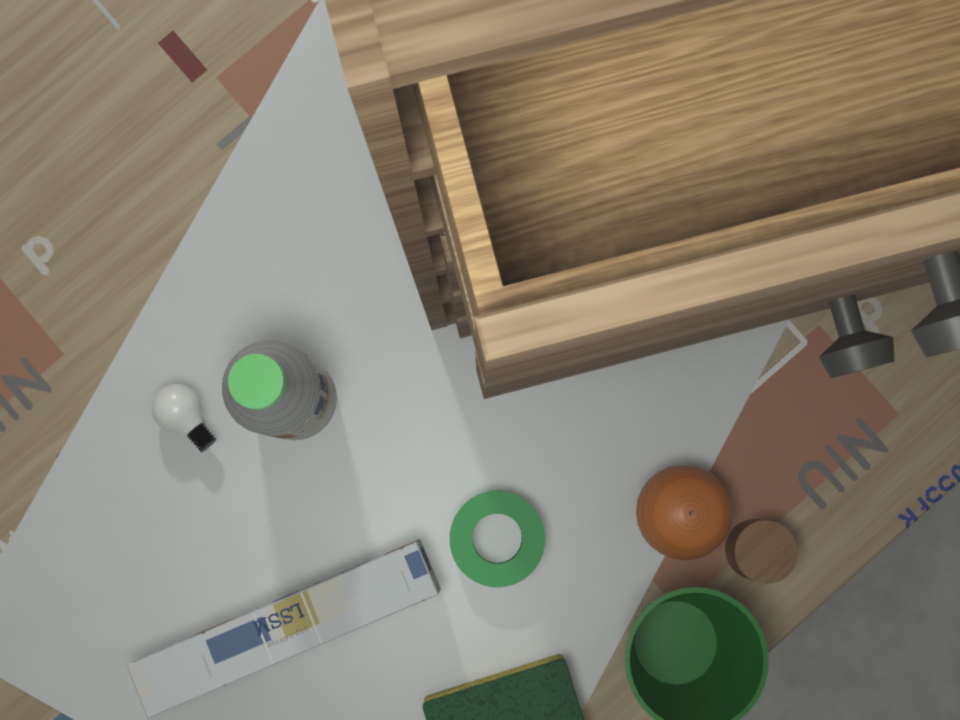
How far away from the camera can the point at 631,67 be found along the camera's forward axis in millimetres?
441

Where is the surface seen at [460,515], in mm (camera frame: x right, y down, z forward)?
(-12, 100, 844)

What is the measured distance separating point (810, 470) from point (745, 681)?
0.154 m

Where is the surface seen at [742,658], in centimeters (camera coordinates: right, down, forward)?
(16.0, 18.2, 80.3)

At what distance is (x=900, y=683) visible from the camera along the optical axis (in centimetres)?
170.6

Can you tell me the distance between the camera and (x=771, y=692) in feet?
5.595

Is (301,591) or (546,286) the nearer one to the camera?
(546,286)

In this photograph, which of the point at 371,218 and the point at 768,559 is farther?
the point at 371,218

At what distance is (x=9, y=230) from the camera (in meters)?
0.882

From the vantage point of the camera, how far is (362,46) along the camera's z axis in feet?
1.102

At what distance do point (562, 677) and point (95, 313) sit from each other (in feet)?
1.269

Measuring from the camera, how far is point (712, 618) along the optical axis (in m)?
0.844

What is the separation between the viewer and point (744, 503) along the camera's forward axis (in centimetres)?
86.4

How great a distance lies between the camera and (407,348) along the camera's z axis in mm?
873

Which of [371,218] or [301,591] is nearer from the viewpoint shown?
[301,591]

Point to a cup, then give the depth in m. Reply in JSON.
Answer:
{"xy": [696, 657], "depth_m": 0.851}

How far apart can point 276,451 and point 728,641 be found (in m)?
0.315

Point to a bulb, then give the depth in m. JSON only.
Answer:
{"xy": [182, 414], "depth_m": 0.840}

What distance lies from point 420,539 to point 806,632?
0.998 metres
